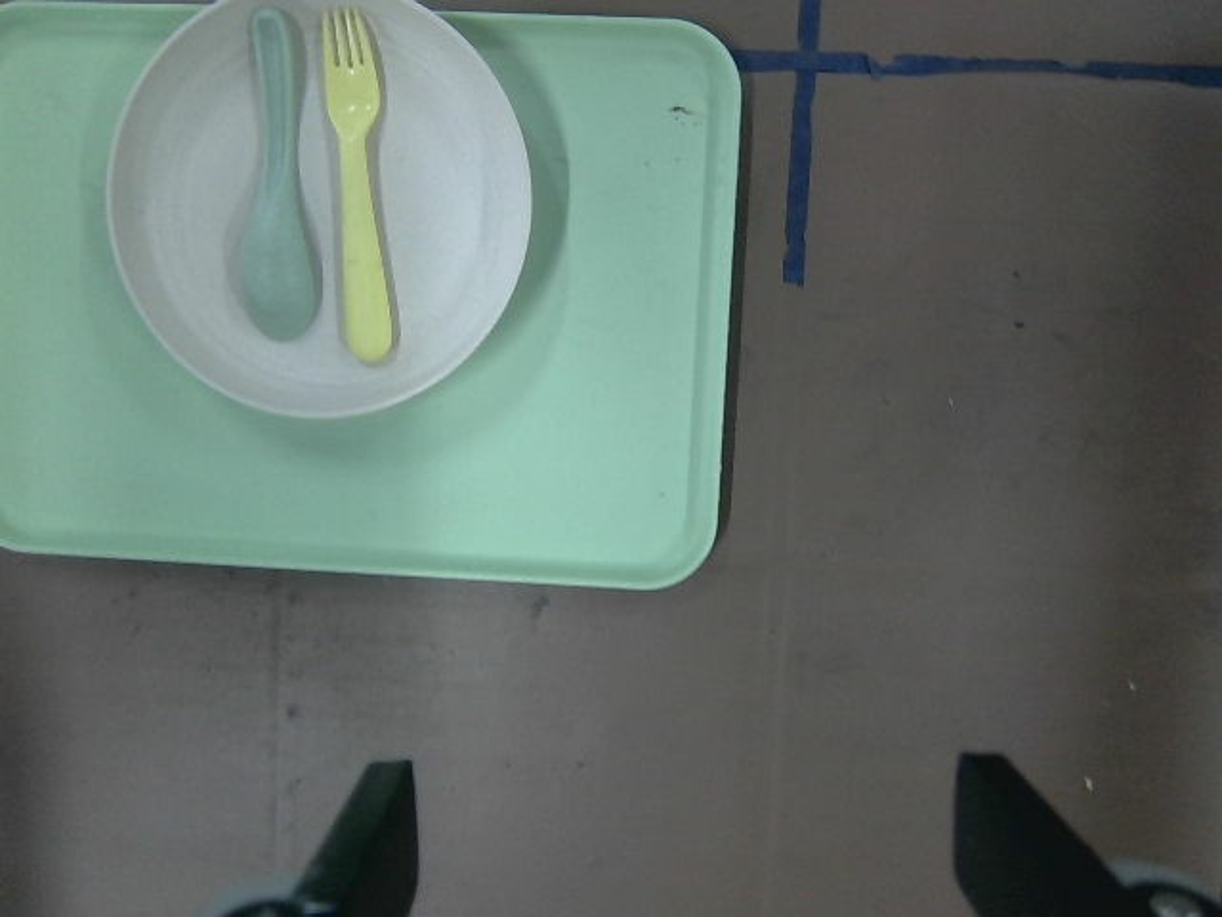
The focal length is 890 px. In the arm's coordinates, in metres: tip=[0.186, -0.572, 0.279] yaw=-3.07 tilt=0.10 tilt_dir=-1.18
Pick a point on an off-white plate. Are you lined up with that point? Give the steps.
Off-white plate: at (447, 151)
Spot straight below the gripper: (664, 575)
Offset right in the picture: about -0.098 m
Offset up in the picture: about 0.206 m
Picture right, in the arm's axes = (cos(yaw), sin(yaw)) = (cos(-3.07), sin(-3.07)) = (-0.997, -0.072)
Picture up, in the arm's axes = (-sin(yaw), cos(yaw)) = (0.072, -0.997)
Move = offset right * picture right + offset up * picture up = -0.098 * (-0.997, -0.072) + 0.206 * (0.072, -0.997) = (0.113, -0.198) m
Target = tip + move = (0.186, -0.572) + (0.113, -0.198) = (0.299, -0.770) m
Length of the move = sqrt(0.113^2 + (-0.198)^2) = 0.228 m
Lined up (within 0.02 m)? 0.228 >= 0.02, so no
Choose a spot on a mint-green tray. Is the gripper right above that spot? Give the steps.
Mint-green tray: at (562, 459)
Spot straight below the gripper: (664, 575)
Offset right in the picture: about -0.048 m
Offset up in the picture: about 0.058 m
Picture right, in the arm's axes = (cos(yaw), sin(yaw)) = (cos(-3.07), sin(-3.07)) = (-0.997, -0.072)
Picture up, in the arm's axes = (-sin(yaw), cos(yaw)) = (0.072, -0.997)
Move = offset right * picture right + offset up * picture up = -0.048 * (-0.997, -0.072) + 0.058 * (0.072, -0.997) = (0.052, -0.054) m
Target = tip + move = (0.186, -0.572) + (0.052, -0.054) = (0.238, -0.626) m
Length of the move = sqrt(0.052^2 + (-0.054)^2) = 0.075 m
Lined up (within 0.02 m)? 0.075 >= 0.02, so no
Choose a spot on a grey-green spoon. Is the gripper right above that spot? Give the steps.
Grey-green spoon: at (277, 253)
Spot straight below the gripper: (664, 575)
Offset right in the picture: about -0.181 m
Offset up in the picture: about 0.160 m
Picture right, in the arm's axes = (cos(yaw), sin(yaw)) = (cos(-3.07), sin(-3.07)) = (-0.997, -0.072)
Picture up, in the arm's axes = (-sin(yaw), cos(yaw)) = (0.072, -0.997)
Move = offset right * picture right + offset up * picture up = -0.181 * (-0.997, -0.072) + 0.160 * (0.072, -0.997) = (0.192, -0.146) m
Target = tip + move = (0.186, -0.572) + (0.192, -0.146) = (0.378, -0.718) m
Length of the move = sqrt(0.192^2 + (-0.146)^2) = 0.241 m
Lined up (within 0.02 m)? 0.241 >= 0.02, so no
